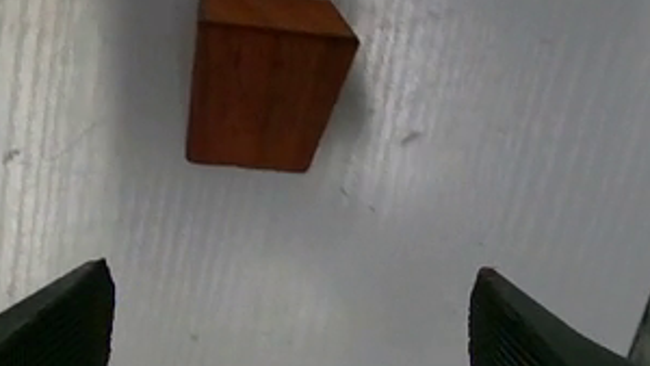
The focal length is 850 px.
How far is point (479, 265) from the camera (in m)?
0.22
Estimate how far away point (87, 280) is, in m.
0.14
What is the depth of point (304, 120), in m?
0.18
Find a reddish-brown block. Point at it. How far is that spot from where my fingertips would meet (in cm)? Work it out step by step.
Where the fingertips would meet: pixel (286, 279), depth ≈ 14.9 cm
Reddish-brown block: pixel (271, 63), depth ≈ 15.9 cm
Forward = object depth - fingertip depth = 15.9 - 14.9 = 1.0 cm
Right of the fingertips ≈ -0.3 cm
Down from the fingertips ≈ -3.9 cm
Distance = sqrt(forward^2 + right^2 + down^2) = sqrt(1.0^2 + (-0.3)^2 + (-3.9)^2) = 4.0 cm
